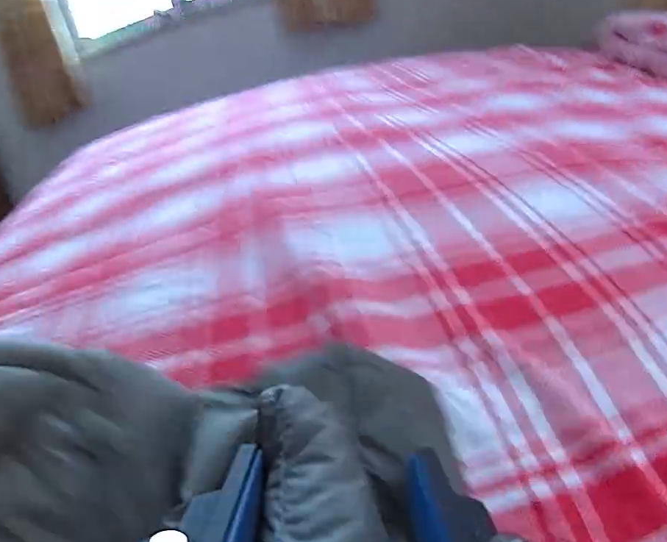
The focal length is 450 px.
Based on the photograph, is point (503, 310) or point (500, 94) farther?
point (500, 94)

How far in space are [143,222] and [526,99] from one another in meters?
0.570

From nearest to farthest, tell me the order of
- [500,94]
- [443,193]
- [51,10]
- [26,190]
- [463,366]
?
[463,366]
[443,193]
[500,94]
[51,10]
[26,190]

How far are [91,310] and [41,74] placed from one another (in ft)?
5.874

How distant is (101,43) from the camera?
1620 mm

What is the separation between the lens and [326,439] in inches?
4.72

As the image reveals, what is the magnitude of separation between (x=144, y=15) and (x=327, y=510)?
6.863 ft

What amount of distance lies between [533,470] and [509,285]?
127 mm

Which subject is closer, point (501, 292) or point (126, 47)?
point (501, 292)

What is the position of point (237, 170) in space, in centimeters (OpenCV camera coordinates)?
(-11.8, -12.8, 54.2)

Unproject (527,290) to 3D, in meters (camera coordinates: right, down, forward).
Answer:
(0.117, 0.009, 0.254)

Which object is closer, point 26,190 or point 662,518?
point 662,518

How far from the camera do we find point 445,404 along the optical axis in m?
0.200

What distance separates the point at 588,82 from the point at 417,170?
1.799 feet

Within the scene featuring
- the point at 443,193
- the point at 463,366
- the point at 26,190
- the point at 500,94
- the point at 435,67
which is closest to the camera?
the point at 463,366

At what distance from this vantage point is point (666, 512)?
0.124 metres

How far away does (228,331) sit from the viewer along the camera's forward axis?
0.271 m

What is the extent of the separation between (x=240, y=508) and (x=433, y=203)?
0.319m

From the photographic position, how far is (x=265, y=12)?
1.627m

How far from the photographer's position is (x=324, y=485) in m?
0.108

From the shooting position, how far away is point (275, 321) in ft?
0.887

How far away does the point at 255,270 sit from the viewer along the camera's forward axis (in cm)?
32.8

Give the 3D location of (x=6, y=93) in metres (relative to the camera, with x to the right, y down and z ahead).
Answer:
(-1.473, -0.887, 1.540)
